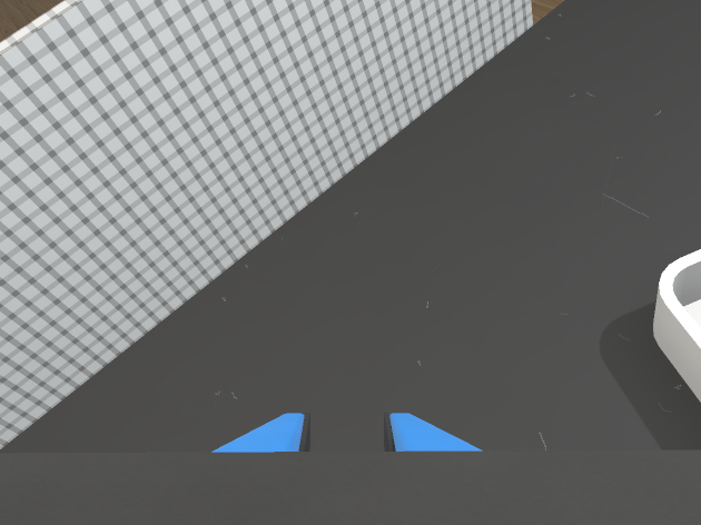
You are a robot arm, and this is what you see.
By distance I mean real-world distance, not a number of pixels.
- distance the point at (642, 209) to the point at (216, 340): 33.3 cm
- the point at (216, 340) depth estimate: 51.1 cm
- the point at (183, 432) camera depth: 47.1 cm
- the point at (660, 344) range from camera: 40.3 cm
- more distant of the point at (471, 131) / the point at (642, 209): the point at (471, 131)
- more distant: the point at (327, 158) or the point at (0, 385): the point at (327, 158)
